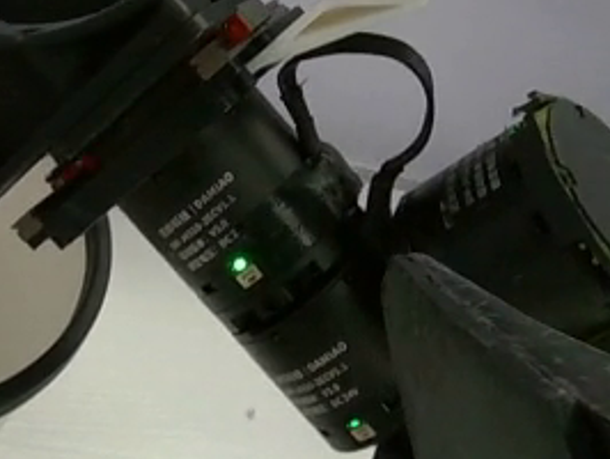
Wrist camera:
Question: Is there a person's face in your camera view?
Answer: No, no face is visible.

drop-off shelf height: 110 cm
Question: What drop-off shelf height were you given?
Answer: 110 cm

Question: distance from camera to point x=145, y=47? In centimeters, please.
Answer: 20.3 centimeters

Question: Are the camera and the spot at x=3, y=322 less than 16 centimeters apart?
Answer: No

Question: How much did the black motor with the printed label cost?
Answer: I can't tell what the motor cost from this photo.

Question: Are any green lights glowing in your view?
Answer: Yes, green lights are glowing on the black motor housings.

